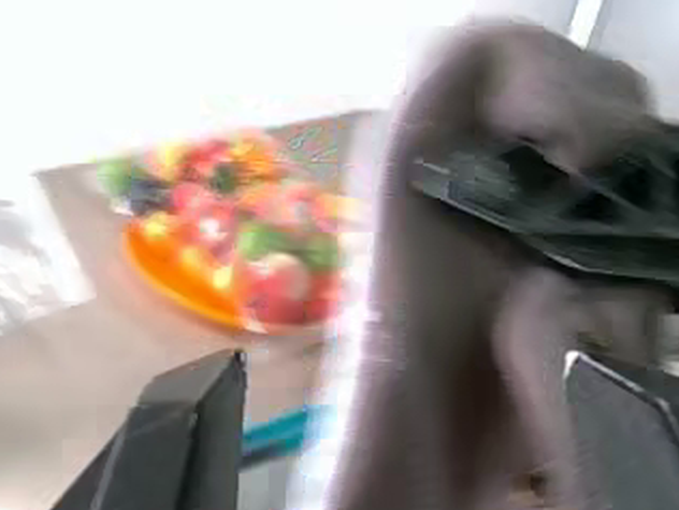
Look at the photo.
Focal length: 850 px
[request] Compared with the shoe at pixel 478,468, is pixel 611,22 closer to the camera? Yes or no?
[reply] no
[request] Compare the depth of pixel 456,295 and pixel 278,231. Which is farther? Answer in a sentence.
[reply] In this photo, of pixel 456,295 and pixel 278,231, the more distant one is pixel 278,231.
[request] What's the straight distance from the shoe at pixel 478,468 over to pixel 164,233? Roughly is fine. Answer in a sentence.
[reply] The vector from the shoe at pixel 478,468 to pixel 164,233 has a length of 44 cm.
[request] Check whether pixel 501,315 lies at a greater depth than pixel 250,203. Yes or no?
[reply] no
[request] Depth-wise, which is further back, pixel 407,181 or pixel 164,233? Answer in a sentence.
[reply] Of pixel 407,181 and pixel 164,233, the one farther from the camera is pixel 164,233.
